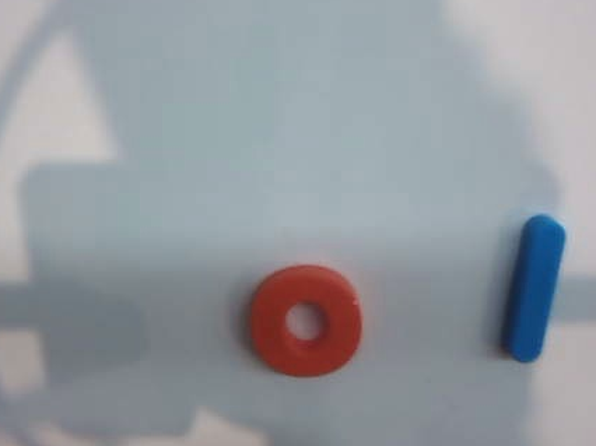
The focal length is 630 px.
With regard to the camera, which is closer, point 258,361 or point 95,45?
point 95,45

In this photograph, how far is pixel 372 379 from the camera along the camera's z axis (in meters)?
0.15

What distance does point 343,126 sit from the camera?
12.9 centimetres

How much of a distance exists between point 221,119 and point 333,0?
0.102ft

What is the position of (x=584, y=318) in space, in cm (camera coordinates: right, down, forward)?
(6.4, 2.1, 14.2)

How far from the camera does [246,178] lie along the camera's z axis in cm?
13.1

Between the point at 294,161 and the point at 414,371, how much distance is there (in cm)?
5.6

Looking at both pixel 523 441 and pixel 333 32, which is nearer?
pixel 333 32

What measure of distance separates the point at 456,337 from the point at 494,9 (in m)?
0.07

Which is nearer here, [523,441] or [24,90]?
[24,90]

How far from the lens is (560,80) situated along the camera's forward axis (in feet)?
0.42

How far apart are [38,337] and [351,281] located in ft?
0.23

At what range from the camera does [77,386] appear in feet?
0.47

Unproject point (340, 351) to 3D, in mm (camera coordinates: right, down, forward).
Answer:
(9, 28, 136)

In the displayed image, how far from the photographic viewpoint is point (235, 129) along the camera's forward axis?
12.8 centimetres

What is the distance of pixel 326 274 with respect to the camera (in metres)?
0.13

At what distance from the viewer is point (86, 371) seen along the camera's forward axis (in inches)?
5.66

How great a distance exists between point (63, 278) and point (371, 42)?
8.1 centimetres

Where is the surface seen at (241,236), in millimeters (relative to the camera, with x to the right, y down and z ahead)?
(-12, 3, 135)

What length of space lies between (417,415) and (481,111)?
72mm

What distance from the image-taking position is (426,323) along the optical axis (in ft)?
0.47
